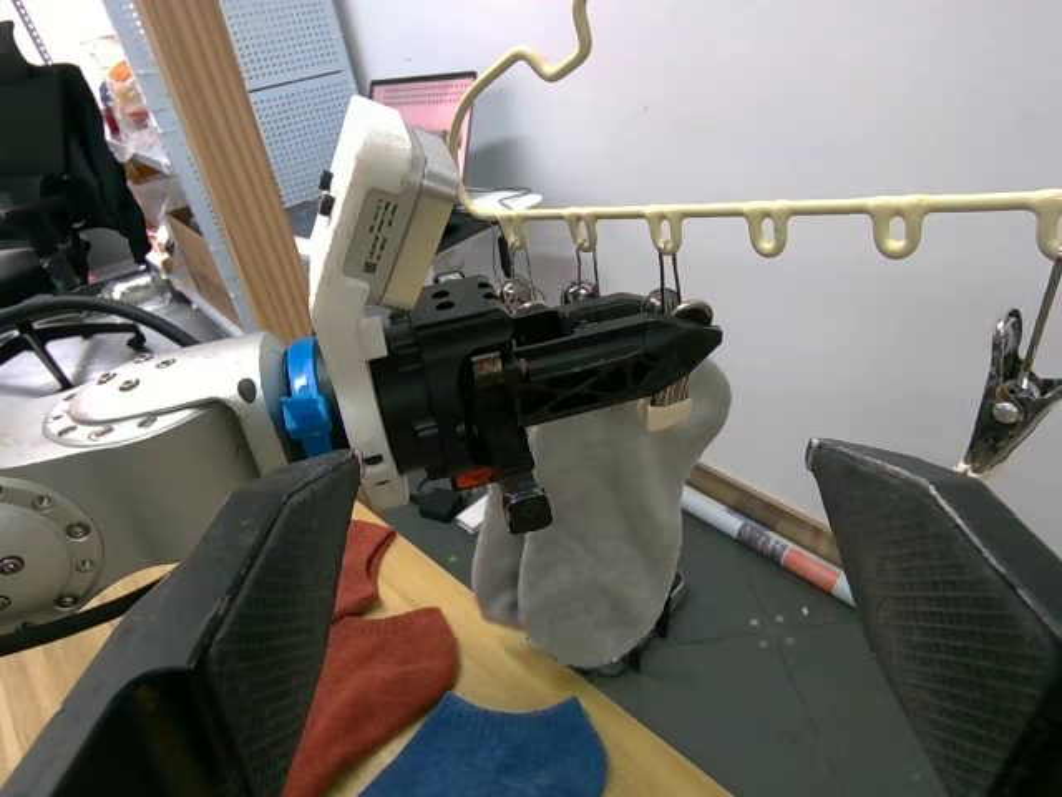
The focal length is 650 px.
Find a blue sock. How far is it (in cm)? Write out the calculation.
Location: (470, 751)
Edges: (407, 744), (601, 744)
Apparent span = 601 - 407 = 194 px
True span ~ 10.1 cm
Depth = focal length * true span / apparent span = 650 * 10.1 / 194 = 33.8 cm
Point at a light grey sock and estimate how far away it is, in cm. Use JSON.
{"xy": [599, 568], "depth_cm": 31.2}
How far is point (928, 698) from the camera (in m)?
0.074
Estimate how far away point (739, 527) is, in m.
1.205
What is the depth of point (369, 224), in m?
0.157
